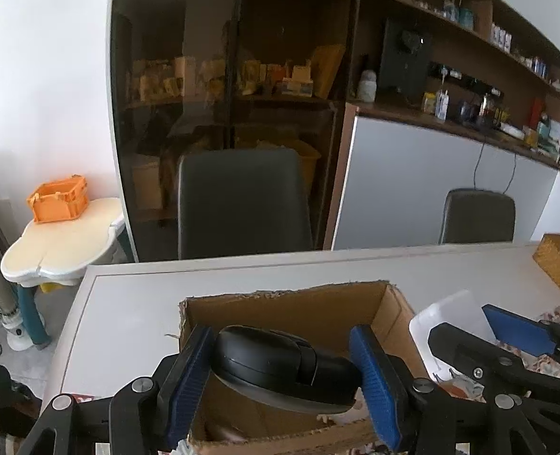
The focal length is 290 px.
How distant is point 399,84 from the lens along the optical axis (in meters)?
1.20

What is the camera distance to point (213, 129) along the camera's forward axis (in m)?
1.03

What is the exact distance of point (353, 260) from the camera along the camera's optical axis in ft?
1.98

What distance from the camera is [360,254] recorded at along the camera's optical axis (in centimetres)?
62.4

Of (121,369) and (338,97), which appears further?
(338,97)

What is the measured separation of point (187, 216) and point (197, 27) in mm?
659

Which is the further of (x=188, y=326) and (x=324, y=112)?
(x=324, y=112)

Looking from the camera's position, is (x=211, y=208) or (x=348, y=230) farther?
(x=348, y=230)

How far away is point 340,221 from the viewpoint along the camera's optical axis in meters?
1.13

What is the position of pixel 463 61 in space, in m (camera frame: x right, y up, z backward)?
(1.010, 0.960, -1.205)

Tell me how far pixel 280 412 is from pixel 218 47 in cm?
104.4

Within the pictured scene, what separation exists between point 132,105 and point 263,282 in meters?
0.82

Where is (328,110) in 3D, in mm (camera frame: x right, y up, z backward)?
(186, 457, -1059)

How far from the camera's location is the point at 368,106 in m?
1.00

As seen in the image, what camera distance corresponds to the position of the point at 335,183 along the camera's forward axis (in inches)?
44.21

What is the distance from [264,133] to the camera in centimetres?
111.0

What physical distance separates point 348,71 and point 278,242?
659 millimetres

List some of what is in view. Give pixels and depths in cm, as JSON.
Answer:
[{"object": "open cardboard box", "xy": [385, 312], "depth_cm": 31.9}, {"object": "black computer mouse", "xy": [281, 372], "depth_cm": 8.9}, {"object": "white plastic container", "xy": [452, 322], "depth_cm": 12.7}]
